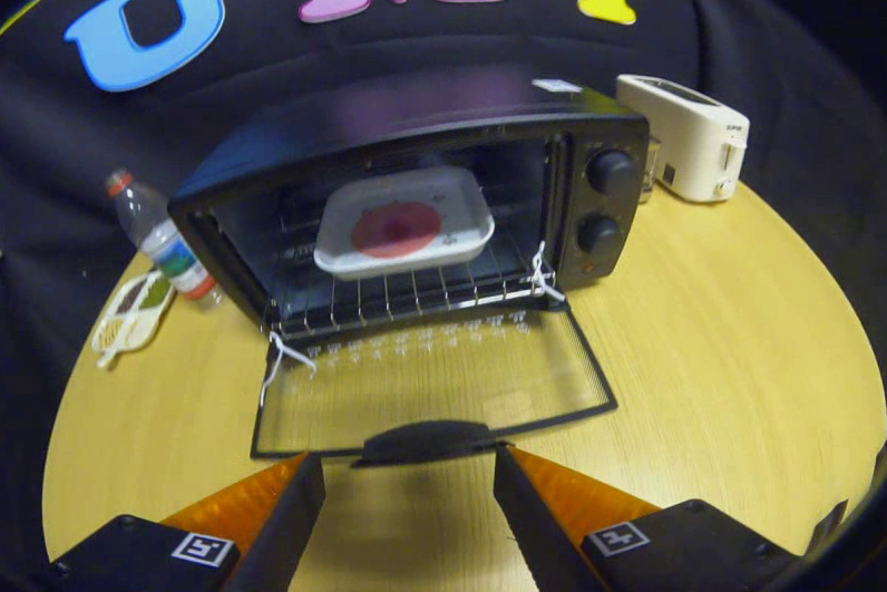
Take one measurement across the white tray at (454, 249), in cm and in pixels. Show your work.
Physical size: about 16.0 cm
Edges: (317, 236), (489, 208)
Apparent size = sqrt((489 - 317)^2 + (236 - 208)^2) = 174 px
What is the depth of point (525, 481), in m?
0.116
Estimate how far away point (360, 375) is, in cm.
31.1
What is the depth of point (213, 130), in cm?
50.6
